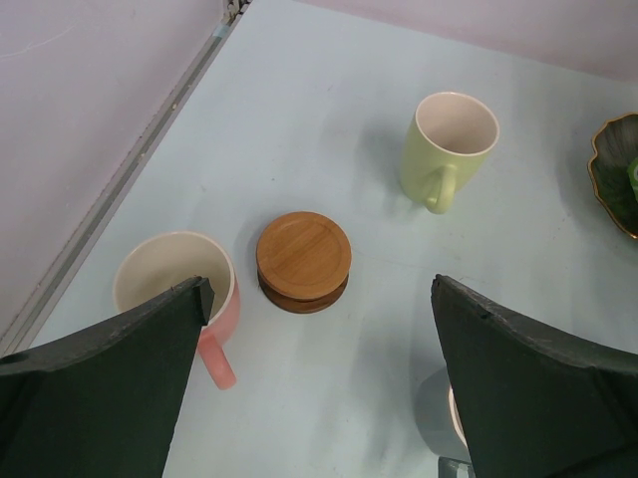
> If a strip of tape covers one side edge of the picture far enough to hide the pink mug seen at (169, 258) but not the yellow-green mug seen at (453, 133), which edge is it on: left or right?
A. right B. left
B.
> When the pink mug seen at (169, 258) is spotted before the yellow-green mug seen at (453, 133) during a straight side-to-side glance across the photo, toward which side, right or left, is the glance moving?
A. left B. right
B.
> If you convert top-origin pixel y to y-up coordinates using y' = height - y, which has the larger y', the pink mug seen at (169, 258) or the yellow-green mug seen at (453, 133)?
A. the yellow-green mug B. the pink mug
A.
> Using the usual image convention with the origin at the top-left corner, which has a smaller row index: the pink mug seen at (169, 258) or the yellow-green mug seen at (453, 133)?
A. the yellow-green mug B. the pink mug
A.
